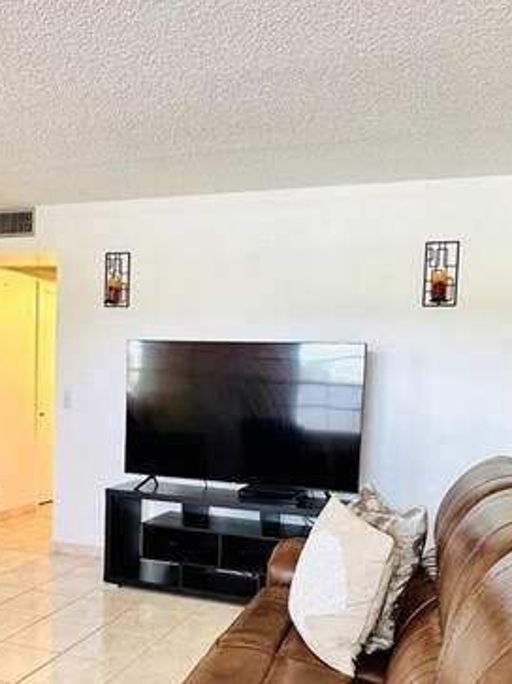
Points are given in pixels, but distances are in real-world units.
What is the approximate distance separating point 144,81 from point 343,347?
1688 mm

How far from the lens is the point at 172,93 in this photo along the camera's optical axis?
3.01 meters

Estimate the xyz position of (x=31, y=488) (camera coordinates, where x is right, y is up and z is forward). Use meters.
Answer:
(-2.11, -1.40, 6.01)

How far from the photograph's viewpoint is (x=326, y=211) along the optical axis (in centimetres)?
428

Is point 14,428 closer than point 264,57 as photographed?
No

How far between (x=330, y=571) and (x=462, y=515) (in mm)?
408

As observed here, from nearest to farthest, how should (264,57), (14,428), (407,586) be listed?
(407,586), (264,57), (14,428)

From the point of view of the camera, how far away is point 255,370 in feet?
12.8

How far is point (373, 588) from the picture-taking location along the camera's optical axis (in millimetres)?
1794

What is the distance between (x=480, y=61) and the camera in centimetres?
272

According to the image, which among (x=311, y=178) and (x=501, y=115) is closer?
(x=501, y=115)

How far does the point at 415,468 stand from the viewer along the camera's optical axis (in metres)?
3.99

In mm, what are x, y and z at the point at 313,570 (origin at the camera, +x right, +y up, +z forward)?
(168, -691, 1921)

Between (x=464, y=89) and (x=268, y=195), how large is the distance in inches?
64.7

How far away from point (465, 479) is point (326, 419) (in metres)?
1.63

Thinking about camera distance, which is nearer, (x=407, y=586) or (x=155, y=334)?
(x=407, y=586)

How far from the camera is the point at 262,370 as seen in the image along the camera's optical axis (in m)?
3.89

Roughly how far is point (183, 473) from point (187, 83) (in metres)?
2.14

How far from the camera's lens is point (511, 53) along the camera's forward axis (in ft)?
8.73

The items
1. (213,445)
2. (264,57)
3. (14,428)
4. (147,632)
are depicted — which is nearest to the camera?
(264,57)

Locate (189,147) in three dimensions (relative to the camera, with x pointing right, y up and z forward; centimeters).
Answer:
(-36, 97, 364)

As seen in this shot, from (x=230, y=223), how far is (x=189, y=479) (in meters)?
1.66

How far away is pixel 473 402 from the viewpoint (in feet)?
12.8
